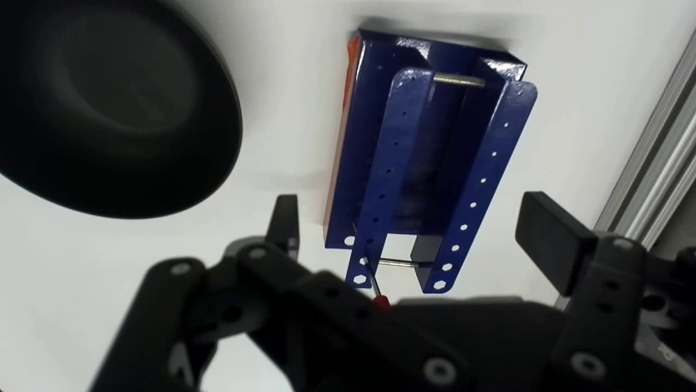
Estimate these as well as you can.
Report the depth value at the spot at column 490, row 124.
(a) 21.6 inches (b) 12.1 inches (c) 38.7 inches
b
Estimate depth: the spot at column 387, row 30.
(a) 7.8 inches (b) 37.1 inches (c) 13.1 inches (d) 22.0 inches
c
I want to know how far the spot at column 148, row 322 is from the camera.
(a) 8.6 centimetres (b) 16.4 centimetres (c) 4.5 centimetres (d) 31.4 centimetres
a
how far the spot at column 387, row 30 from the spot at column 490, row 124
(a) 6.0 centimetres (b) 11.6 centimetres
b
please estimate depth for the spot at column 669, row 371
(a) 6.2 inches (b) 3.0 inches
b
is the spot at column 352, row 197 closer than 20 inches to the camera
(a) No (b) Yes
b
